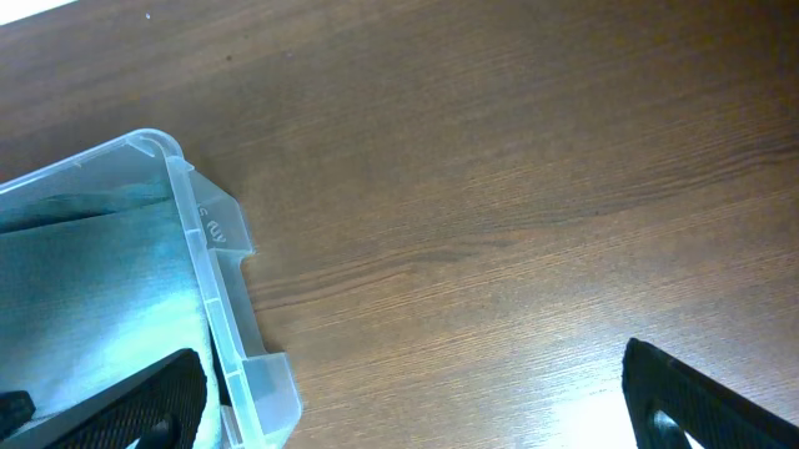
Estimate depth: the container located at 140,156. Report lengths in centimeters.
=> around 31.6 cm
is the gripper right of the pale grey-green garment located at 101,299
Reply YES or NO.
=> YES
Along the approach vector, what's the offset from the TCP to the pale grey-green garment located at 101,299 (centimeters)?
=> around 23.3 cm
Which direction and how far sideways to align the fingertips with the container located at 140,156 (centimeters)?
=> 20.2 cm to the left
